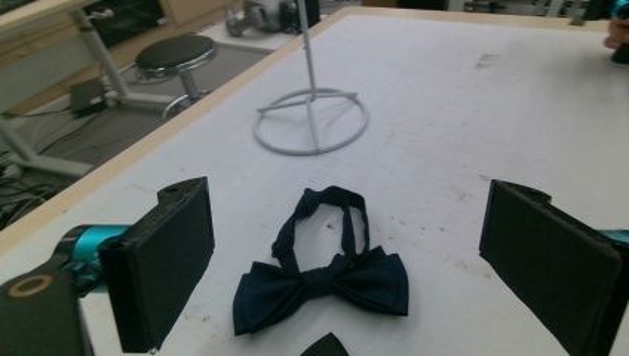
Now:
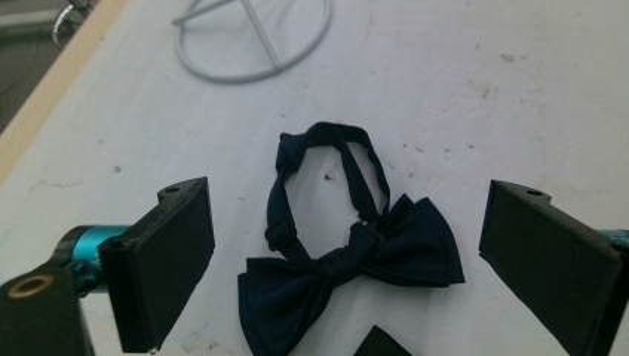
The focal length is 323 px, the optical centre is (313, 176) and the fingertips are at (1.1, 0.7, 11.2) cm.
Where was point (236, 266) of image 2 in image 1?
[243, 268]
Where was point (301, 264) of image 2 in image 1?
[290, 271]
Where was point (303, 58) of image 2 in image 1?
[337, 148]
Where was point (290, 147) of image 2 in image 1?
[309, 198]
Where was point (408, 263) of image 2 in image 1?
[369, 289]
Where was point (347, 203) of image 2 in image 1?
[338, 246]
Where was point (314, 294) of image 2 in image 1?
[292, 293]
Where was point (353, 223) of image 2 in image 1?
[336, 253]
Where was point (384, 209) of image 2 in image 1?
[363, 252]
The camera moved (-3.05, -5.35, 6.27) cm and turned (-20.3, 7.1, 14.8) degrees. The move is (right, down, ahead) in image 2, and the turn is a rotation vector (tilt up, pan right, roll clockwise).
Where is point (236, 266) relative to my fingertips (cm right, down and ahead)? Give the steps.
Match in image 1: (243, 268)
Lens distortion: small
Corrected for the turn = (243, 268) rotated by (20.3, -7.1, -14.8) degrees = (215, 173)
Disparity in y = 173 - 266 = -93 px
Pixels from centre = 173 - 176 = -3 px
Depth = (focal length · move down - pixels from centre · move ahead) / disparity = (323 · (-5.35) - (-3) · 6.27) / (-93) = (-1728.05 - (-18.81)) / (-93) = -1709.24 / (-93) = 18.4 cm
Right of the camera = (x - centre x) · depth / focal length = (236 - 313) · 18.4 / 323 = -4.4 cm
Down from the camera = (y - centre y) · depth / focal length = (266 - 176) · 18.4 / 323 = 5.1 cm
Offset = (right, down, depth) - fingertips = (-4.4, 5.1, 18.4) - (1.1, 0.7, 11.2) = (-5.5, 4.4, 7.2) cm
Between the fingers? no
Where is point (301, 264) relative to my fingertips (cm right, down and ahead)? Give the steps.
Match in image 1: (290, 271)
Lens distortion: small
Corrected for the turn = (290, 271) rotated by (20.3, -7.1, -14.8) degrees = (261, 163)
Disparity in y = 163 - 264 = -101 px
Pixels from centre = 163 - 176 = -13 px
Depth = (focal length · move down - pixels from centre · move ahead) / disparity = (323 · (-5.35) - (-13) · 6.27) / (-101) = (-1728.05 - (-81.51)) / (-101) = -1646.54 / (-101) = 16.3 cm
Right of the camera = (x - centre x) · depth / focal length = (301 - 313) · 16.3 / 323 = -0.6 cm
Down from the camera = (y - centre y) · depth / focal length = (264 - 176) · 16.3 / 323 = 4.4 cm
Offset = (right, down, depth) - fingertips = (-0.6, 4.4, 16.3) - (1.1, 0.7, 11.2) = (-1.7, 3.7, 5.1) cm
Between the fingers? no
